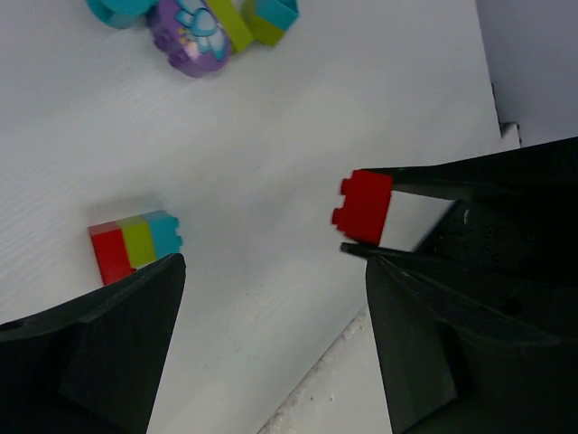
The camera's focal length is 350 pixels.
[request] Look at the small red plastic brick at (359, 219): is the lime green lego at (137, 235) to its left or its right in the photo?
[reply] left
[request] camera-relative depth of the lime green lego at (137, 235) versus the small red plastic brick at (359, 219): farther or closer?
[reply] farther
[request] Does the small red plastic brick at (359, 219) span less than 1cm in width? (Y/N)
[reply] N
